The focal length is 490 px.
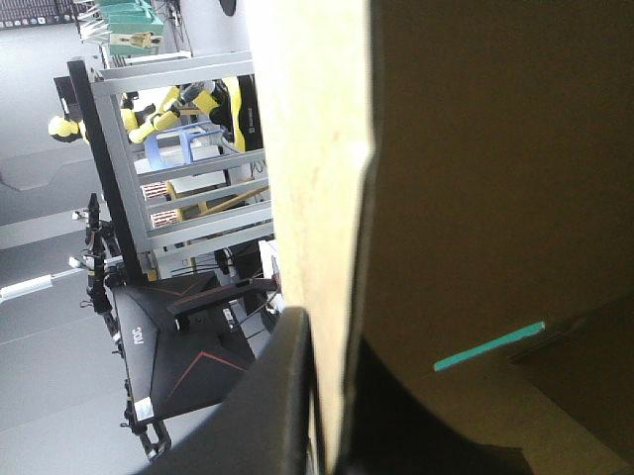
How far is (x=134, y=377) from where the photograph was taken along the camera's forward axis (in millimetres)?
2195

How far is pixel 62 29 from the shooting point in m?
4.650

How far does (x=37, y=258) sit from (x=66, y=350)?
1.206m

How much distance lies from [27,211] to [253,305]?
10.811 ft

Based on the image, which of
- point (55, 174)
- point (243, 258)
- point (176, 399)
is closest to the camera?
point (176, 399)

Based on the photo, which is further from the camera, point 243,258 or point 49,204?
point 49,204

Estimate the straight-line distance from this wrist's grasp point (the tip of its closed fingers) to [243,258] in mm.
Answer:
3381

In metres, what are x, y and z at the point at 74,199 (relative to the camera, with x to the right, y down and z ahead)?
(-2.449, -0.142, 5.082)

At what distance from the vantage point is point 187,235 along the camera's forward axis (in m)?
3.137

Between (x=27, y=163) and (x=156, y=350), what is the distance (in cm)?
340.0

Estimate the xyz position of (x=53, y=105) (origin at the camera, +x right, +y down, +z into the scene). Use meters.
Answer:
(-2.500, -1.044, 4.781)

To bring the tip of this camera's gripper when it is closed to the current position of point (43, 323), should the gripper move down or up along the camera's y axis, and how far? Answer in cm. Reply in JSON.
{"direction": "down", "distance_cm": 98.7}

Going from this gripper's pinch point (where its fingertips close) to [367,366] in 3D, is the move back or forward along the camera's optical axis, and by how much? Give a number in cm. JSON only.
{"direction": "back", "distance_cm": 3.3}

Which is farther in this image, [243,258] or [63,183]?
[63,183]

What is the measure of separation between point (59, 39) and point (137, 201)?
9.607 ft

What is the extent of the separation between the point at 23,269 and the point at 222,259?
2.666m

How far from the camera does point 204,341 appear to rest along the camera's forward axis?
7.712 ft

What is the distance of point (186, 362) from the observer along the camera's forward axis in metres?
2.237

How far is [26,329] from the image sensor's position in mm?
4519

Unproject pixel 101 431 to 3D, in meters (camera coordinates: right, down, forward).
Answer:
(-1.597, 1.659, 3.743)

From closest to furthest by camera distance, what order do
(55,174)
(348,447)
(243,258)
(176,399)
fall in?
(348,447), (176,399), (243,258), (55,174)

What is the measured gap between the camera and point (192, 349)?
7.569 feet

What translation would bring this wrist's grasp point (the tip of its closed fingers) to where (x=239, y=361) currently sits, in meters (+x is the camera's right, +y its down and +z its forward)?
(-0.332, 0.637, 2.085)

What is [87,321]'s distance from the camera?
4585mm

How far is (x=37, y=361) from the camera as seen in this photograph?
423.4 cm

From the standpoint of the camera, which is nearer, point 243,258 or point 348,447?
point 348,447

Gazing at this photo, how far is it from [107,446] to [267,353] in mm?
4225
